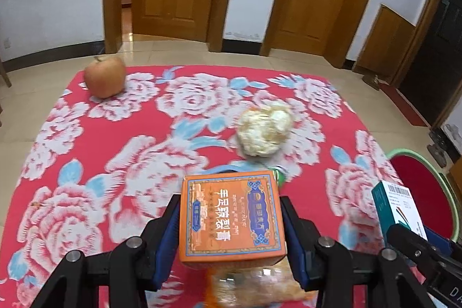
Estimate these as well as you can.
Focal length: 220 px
Query: Quick check: width of the orange box located at (232,216)?
Result: 5 cm.
Query: Which is closest to the camera between the flowery red tablecloth located at (93,175) and the apple located at (104,81)?
Result: The flowery red tablecloth.
